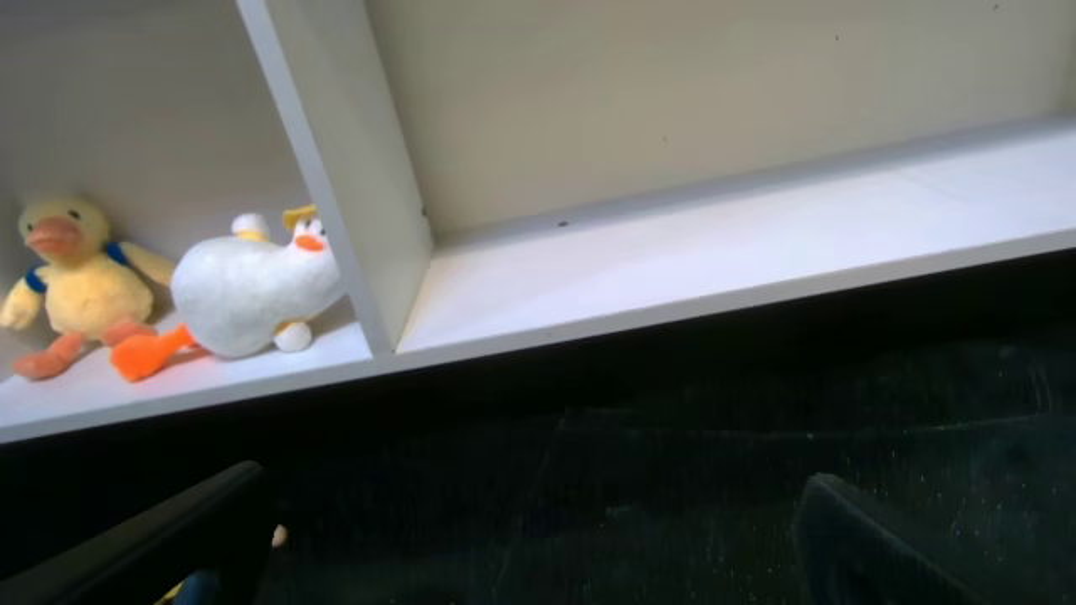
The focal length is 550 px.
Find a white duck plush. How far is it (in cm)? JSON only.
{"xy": [256, 286], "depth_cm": 33.3}
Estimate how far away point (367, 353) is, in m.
0.33
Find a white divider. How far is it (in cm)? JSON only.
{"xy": [311, 36], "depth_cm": 28.7}
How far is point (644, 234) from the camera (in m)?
0.40
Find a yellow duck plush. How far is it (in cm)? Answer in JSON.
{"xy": [94, 296], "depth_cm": 40.3}
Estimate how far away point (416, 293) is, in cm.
38.3
